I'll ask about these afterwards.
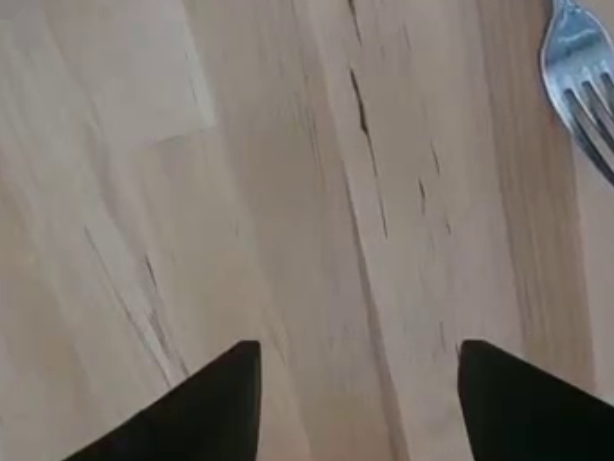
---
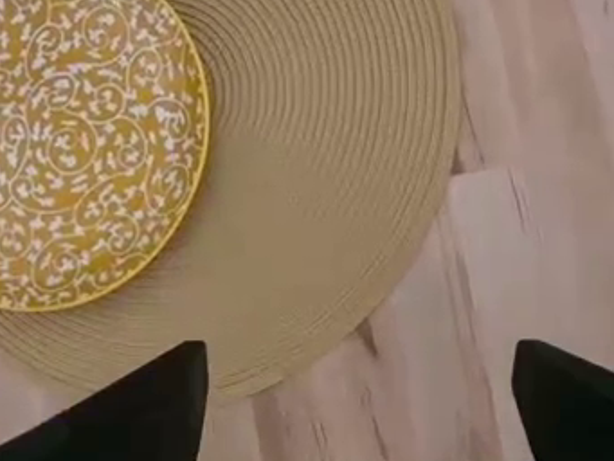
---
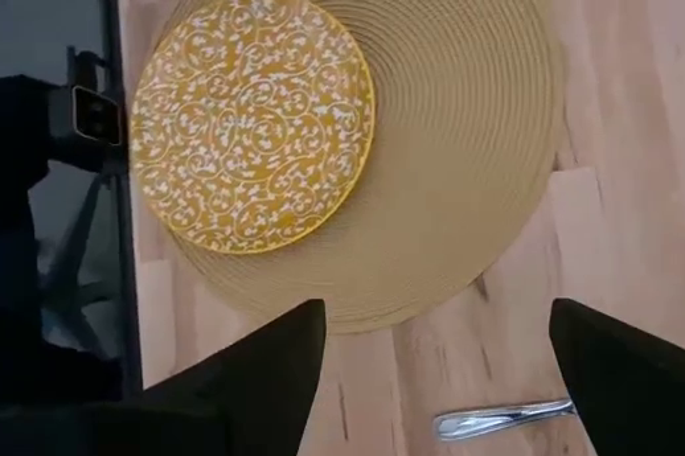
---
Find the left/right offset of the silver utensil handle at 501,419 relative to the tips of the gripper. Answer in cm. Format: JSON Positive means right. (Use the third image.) {"right_cm": 6.6}
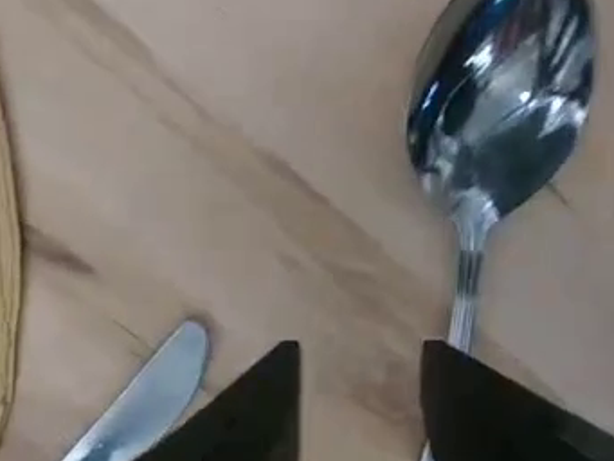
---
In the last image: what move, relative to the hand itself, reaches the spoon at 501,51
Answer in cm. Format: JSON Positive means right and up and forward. {"right_cm": 2.8, "up_cm": 5.5, "forward_cm": 2.7}
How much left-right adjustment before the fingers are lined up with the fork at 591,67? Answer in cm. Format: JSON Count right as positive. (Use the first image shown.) {"right_cm": 9.6}
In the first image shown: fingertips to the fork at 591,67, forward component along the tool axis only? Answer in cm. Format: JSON {"result_cm": 13.2}
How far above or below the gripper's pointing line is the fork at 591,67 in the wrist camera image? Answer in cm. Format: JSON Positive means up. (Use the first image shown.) {"up_cm": 4.8}
